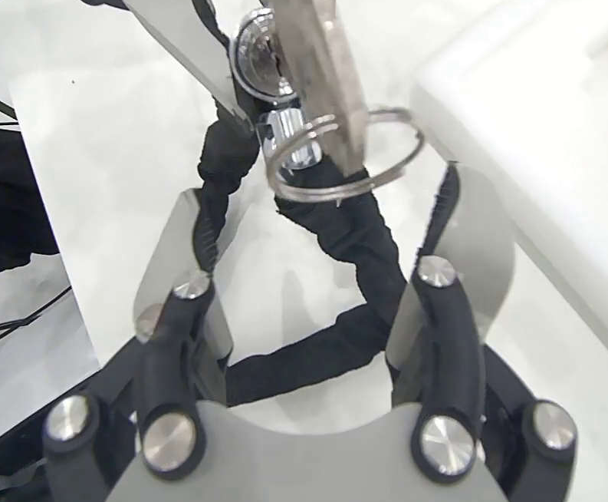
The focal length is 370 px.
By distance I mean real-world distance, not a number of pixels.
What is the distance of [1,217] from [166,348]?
511 millimetres

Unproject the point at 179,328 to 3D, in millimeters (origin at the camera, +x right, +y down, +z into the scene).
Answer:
(-27, 16, 80)

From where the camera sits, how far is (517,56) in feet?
0.614

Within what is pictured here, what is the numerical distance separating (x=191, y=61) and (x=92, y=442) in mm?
81

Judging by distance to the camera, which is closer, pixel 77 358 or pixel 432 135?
pixel 432 135

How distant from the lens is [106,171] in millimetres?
298

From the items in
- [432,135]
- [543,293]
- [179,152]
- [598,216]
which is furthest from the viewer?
[179,152]

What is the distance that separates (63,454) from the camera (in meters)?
0.069

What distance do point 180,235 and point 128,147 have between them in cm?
24.0

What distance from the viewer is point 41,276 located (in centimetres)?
99.6

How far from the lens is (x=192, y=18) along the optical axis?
0.083 meters

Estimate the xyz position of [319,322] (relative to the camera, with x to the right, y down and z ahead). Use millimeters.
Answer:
(7, 45, 237)

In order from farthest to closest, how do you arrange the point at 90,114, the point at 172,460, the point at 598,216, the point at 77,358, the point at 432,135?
1. the point at 77,358
2. the point at 90,114
3. the point at 432,135
4. the point at 598,216
5. the point at 172,460

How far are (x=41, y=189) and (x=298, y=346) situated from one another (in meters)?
0.262

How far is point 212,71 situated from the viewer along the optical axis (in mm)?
84

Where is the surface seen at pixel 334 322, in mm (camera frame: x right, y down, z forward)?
(16, 44, 235)

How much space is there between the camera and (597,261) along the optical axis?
0.164 m

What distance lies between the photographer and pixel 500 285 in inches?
3.30

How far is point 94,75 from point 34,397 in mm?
460

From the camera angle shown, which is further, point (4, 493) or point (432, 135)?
point (4, 493)

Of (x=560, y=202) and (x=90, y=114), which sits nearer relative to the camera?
(x=560, y=202)

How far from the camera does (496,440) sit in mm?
75

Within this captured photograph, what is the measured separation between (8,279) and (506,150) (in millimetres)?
1254
